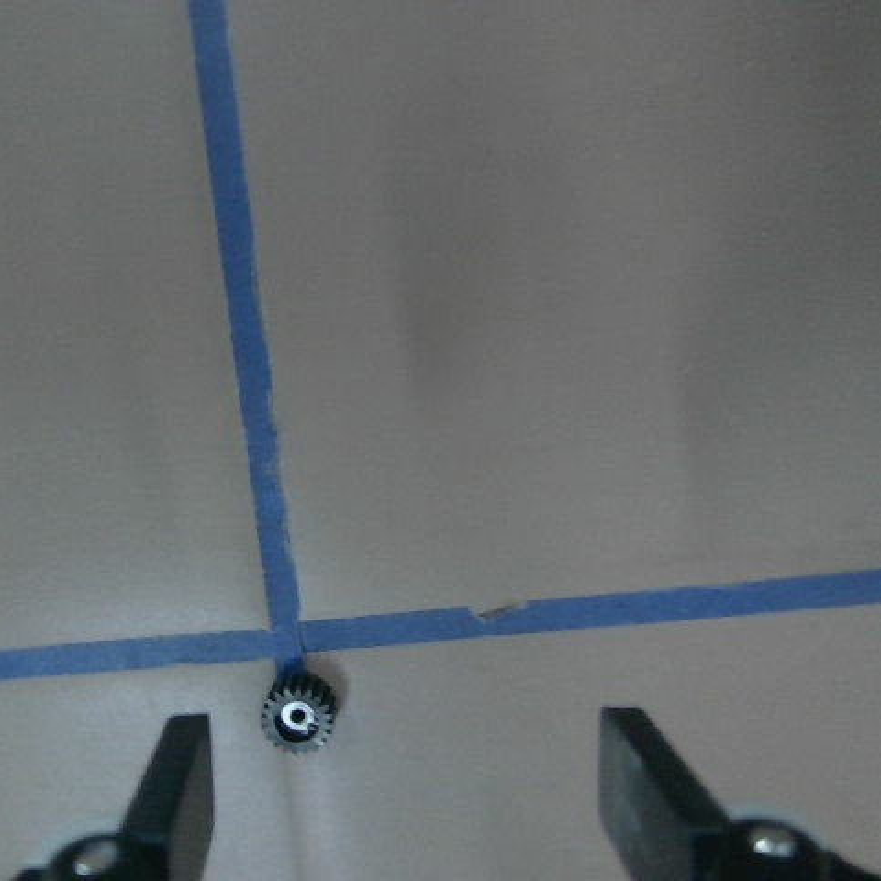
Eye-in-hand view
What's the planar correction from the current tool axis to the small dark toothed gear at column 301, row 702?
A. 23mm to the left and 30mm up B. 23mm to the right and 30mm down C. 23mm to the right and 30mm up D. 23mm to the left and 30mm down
D
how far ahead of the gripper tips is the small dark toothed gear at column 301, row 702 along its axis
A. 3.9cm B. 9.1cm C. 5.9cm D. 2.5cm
B
